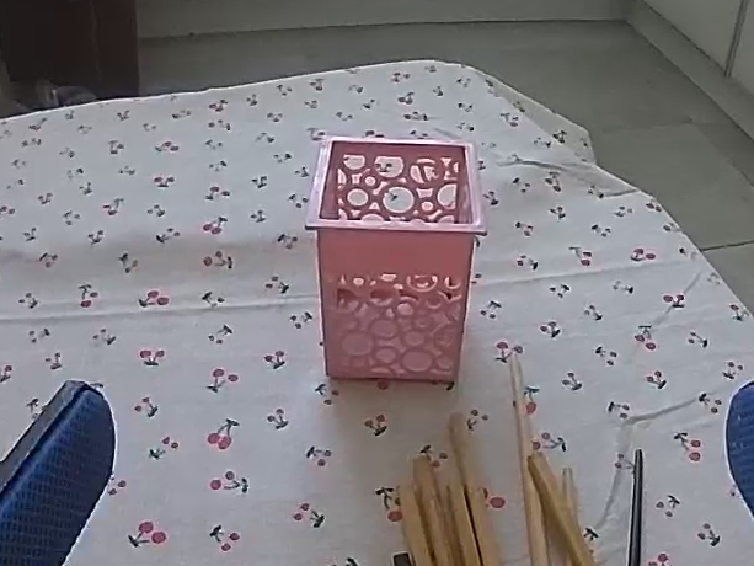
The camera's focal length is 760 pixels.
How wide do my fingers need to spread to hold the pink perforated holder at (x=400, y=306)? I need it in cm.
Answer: ~6.9 centimetres
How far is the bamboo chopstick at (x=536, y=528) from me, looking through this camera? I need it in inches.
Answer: ~12.3 inches
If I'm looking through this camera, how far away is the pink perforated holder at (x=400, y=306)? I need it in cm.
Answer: ~35.6 centimetres
